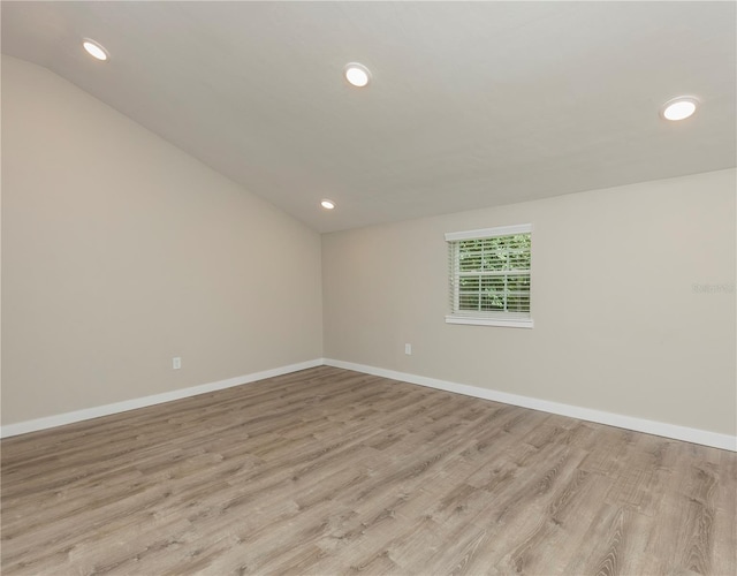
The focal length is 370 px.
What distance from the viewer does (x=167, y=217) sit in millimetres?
4012

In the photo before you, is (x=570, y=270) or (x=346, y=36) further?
(x=570, y=270)

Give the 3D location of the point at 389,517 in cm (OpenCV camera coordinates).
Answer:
(11, 121, 196)

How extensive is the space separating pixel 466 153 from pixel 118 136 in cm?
336

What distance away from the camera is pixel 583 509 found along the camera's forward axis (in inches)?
79.4

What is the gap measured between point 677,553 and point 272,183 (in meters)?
4.44

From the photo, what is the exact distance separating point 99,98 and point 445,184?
3.40 meters

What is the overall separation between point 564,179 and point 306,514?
3.18 metres

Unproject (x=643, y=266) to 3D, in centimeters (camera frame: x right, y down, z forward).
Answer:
(224, -17, 304)

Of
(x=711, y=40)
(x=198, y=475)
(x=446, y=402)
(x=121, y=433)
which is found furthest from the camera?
(x=446, y=402)

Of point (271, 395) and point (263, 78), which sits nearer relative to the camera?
point (263, 78)

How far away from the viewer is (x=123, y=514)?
2006 millimetres

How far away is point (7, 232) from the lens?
307 cm

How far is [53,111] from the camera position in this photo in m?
3.30

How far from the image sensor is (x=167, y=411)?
367 centimetres

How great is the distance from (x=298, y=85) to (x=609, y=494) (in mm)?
3281

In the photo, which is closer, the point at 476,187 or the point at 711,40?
the point at 711,40

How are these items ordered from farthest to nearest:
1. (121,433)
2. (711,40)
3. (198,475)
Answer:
(121,433) > (198,475) > (711,40)

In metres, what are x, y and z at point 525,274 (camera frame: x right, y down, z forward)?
(1.59, -0.13, 3.76)

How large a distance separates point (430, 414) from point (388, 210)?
2.36 m

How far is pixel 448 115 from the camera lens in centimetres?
267

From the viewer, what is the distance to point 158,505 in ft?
6.85

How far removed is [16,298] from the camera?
3.10 metres
